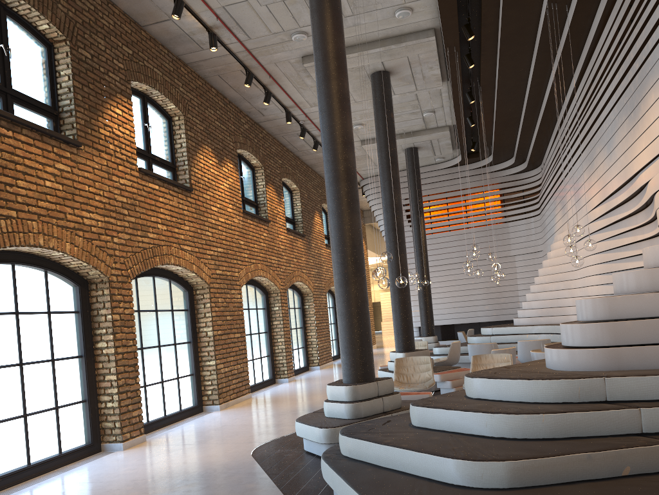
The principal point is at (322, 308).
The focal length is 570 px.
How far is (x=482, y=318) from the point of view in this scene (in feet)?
59.7

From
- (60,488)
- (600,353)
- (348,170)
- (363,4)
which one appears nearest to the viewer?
(600,353)

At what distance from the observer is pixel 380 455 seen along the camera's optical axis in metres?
4.01

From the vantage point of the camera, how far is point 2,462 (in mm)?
5942

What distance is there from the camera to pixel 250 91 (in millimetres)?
11408

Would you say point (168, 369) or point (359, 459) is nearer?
point (359, 459)

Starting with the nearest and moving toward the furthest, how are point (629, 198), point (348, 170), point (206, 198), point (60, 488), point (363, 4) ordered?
point (60, 488), point (348, 170), point (629, 198), point (363, 4), point (206, 198)

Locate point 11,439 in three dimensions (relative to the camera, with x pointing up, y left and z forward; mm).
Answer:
(-1393, 3332, 6078)

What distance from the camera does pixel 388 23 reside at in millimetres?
9229

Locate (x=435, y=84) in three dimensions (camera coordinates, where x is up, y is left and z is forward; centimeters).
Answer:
(457, -229, 1154)

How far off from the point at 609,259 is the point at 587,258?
41.6 inches

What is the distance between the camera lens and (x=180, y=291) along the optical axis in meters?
9.85

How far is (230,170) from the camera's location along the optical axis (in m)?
11.5

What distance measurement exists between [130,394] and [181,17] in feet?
18.4

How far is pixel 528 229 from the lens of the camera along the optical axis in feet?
56.3

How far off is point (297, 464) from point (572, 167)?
28.0ft

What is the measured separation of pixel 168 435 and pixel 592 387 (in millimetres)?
6005

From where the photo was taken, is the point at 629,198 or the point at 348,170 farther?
the point at 629,198

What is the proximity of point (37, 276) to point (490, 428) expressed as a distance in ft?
17.8

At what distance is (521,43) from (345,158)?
17.1ft

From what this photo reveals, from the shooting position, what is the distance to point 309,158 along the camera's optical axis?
16583 mm

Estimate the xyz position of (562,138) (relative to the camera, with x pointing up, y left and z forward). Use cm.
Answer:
(370, -521, 1236)

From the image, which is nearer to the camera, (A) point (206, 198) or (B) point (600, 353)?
(B) point (600, 353)
